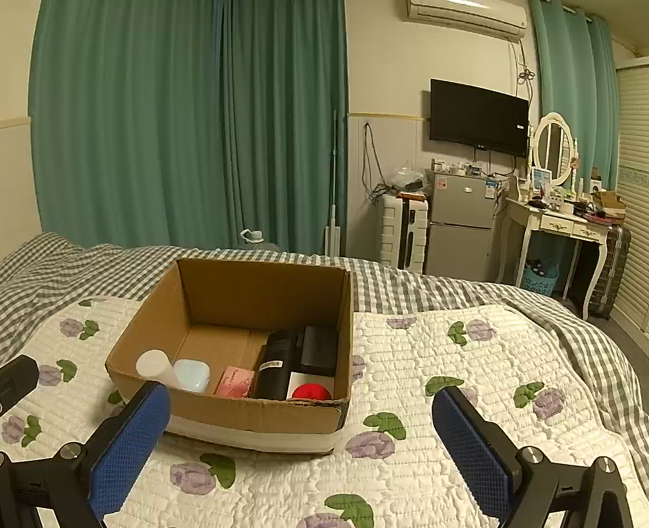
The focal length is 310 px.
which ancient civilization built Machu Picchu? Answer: Machu Picchu was built by the Inca, though in the 15th century rather than in ancient times.
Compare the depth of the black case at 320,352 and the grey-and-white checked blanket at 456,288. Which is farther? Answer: the grey-and-white checked blanket
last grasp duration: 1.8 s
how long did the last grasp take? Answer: The last grasp took 1.8 s.
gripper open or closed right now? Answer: open
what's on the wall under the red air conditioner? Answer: a TV, but the air conditioner is white
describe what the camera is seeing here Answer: A bedroom with an open cardboard box of small items on a floral quilt, gripper jaws in front, and curtains, a TV, a small fridge and a dressing table behind.
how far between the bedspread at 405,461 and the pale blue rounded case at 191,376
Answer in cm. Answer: 24.8cm
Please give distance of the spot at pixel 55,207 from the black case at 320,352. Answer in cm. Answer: 115.3cm
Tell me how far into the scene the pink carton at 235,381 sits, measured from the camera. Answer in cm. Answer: 33.2cm
